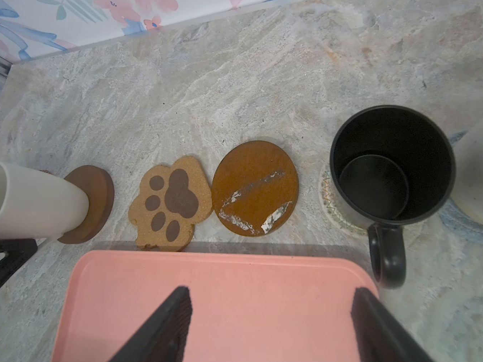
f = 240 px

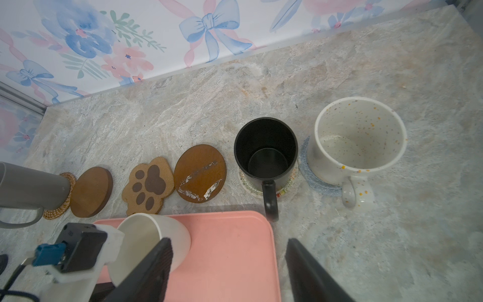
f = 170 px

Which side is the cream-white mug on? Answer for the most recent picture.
right

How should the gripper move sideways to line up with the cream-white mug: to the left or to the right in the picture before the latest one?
left

